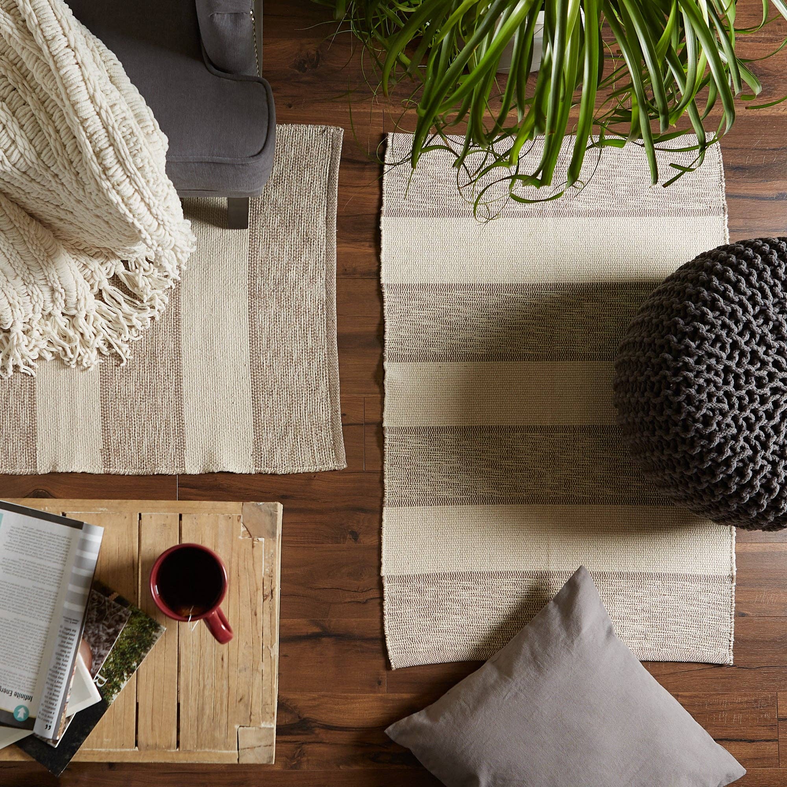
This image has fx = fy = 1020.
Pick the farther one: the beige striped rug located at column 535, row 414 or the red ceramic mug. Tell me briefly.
Probably the beige striped rug.
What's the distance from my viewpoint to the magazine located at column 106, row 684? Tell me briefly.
Somewhere near 1.28 m.
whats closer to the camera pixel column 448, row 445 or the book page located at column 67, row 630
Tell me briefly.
I'd say the book page located at column 67, row 630.
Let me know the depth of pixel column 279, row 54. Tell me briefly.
1.64 m or so.
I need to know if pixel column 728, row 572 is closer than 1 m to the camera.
No
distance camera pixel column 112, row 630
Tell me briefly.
About 1.28 m.
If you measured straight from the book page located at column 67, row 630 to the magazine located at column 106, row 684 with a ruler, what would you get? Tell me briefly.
roughly 0.08 m
